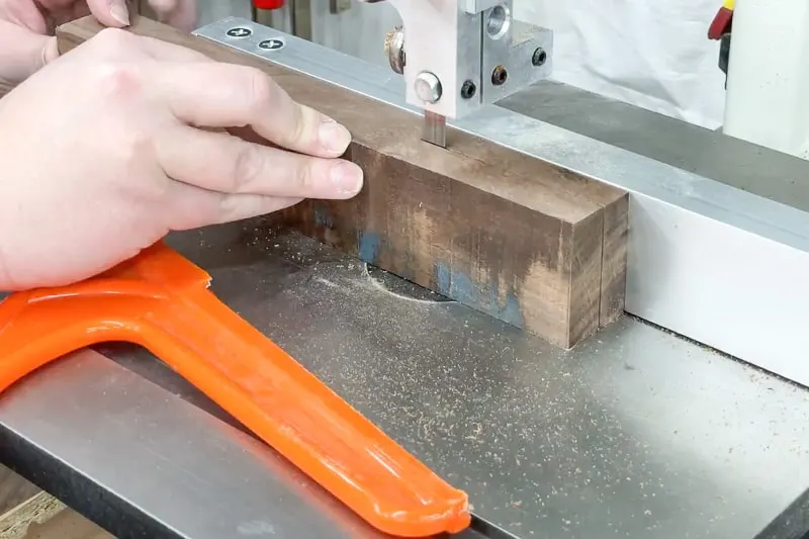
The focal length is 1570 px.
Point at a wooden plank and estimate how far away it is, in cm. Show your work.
Location: (453, 211)
Edge pixels: (77, 21), (623, 296)
Size in the image = sqrt((623 - 77)^2 + (296 - 21)^2) = 611 px
Physical size ≈ 28.0 cm
Depth = focal length * physical size / size in the image = 1570 * 28.0 / 611 = 71.9 cm
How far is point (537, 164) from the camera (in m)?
0.720
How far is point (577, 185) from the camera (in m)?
0.703
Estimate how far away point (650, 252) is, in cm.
69.9
